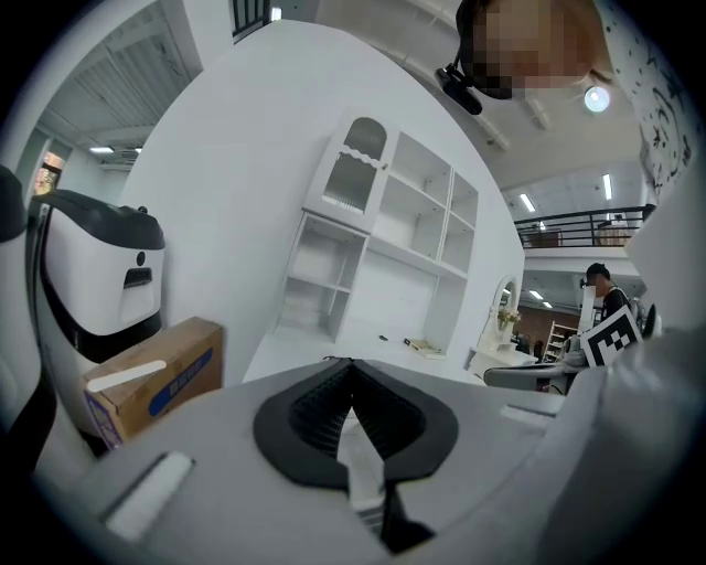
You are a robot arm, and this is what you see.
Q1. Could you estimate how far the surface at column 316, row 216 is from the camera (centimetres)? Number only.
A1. 59.8

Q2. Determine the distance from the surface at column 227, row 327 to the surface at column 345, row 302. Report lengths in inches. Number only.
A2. 24.5

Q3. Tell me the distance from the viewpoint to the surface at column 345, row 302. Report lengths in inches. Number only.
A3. 26.9

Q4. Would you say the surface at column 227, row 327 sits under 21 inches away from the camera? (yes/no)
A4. No

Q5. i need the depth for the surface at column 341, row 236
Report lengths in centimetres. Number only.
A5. 76.0

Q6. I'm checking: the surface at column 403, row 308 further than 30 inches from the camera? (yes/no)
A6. Yes

